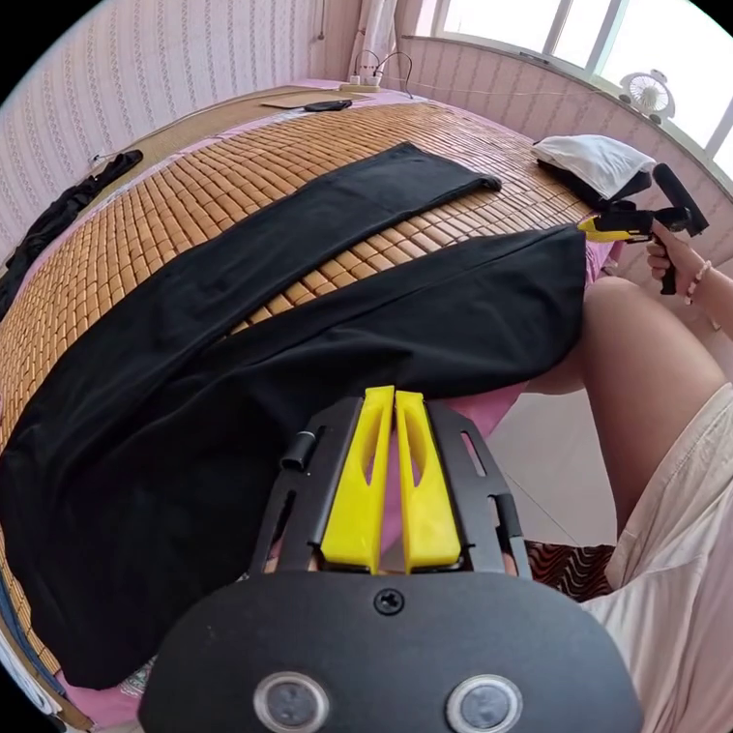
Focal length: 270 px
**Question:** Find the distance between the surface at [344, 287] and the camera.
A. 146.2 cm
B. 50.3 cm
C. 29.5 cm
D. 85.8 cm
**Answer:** C. 29.5 cm

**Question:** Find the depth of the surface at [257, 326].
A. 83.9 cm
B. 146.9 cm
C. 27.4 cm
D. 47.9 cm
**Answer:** C. 27.4 cm

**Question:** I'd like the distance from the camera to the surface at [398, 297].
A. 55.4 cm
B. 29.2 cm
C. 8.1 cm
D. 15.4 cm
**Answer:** B. 29.2 cm

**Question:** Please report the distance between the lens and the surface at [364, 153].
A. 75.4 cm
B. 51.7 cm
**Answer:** B. 51.7 cm

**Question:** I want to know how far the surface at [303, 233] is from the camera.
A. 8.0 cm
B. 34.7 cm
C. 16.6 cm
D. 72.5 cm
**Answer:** B. 34.7 cm

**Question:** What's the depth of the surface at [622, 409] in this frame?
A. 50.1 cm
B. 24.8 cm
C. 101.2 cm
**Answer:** B. 24.8 cm

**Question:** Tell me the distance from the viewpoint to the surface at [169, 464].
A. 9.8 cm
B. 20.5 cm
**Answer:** B. 20.5 cm

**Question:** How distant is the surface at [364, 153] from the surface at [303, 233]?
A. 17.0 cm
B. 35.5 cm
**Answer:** B. 35.5 cm

